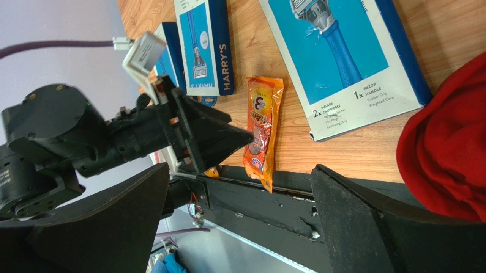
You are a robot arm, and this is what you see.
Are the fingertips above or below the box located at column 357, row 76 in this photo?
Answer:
below
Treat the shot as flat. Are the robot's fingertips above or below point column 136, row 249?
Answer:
above
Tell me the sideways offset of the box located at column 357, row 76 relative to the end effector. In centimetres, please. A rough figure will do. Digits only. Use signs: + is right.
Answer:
+11
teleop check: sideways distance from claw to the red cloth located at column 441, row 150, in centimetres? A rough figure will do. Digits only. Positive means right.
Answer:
+16
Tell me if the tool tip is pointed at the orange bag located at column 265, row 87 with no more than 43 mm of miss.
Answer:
no
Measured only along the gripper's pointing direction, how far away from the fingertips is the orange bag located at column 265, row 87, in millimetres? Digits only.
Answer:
188
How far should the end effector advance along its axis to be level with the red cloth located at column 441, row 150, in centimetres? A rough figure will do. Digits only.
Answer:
3
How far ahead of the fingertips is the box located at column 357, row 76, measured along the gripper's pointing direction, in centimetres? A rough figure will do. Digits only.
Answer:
11
